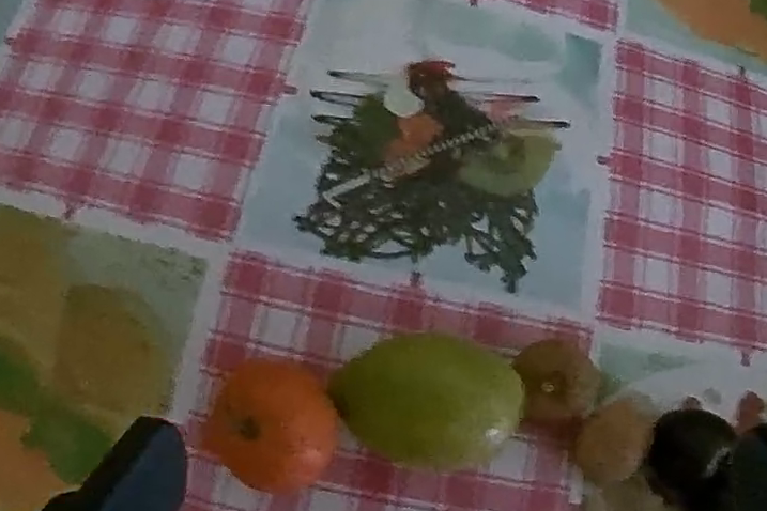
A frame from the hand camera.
(1) Once the picture is given a quarter turn to the right, is the orange at pixel (272, 424) positioned higher or lower than the green fruit at pixel (432, 401)?
Solution: Higher
(2) From the camera's view, the space between the orange at pixel (272, 424) and the green fruit at pixel (432, 401) lies on which side of the orange at pixel (272, 424), left or right?
Solution: Right
